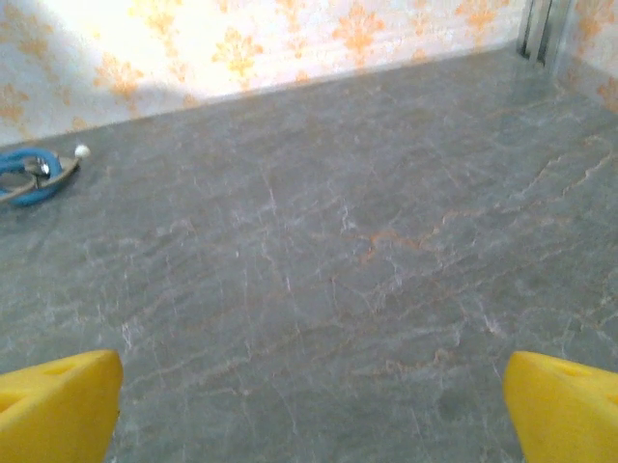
The real-world distance between the surface at (212,355) and the surface at (62,380) is approximately 11.8 cm.
The direct distance between the surface at (409,381) and the surface at (198,402) works out to 9.6 cm.
The surface at (66,148) has a depth from the camera of 40.4 cm.
